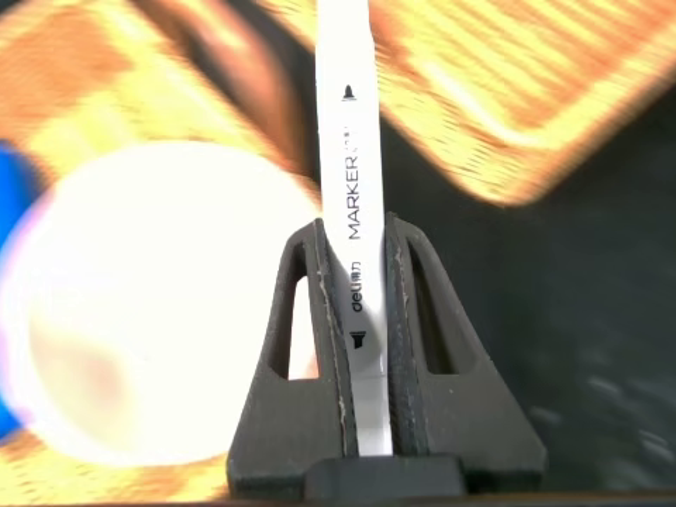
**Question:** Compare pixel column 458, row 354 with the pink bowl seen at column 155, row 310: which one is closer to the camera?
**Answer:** Pixel column 458, row 354.

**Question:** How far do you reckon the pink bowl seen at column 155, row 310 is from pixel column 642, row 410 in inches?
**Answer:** 10.7 inches.

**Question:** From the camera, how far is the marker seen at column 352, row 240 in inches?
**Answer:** 4.2 inches.

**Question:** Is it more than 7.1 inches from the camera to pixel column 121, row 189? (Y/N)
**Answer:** Y.

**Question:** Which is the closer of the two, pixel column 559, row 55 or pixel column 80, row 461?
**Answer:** Pixel column 80, row 461.

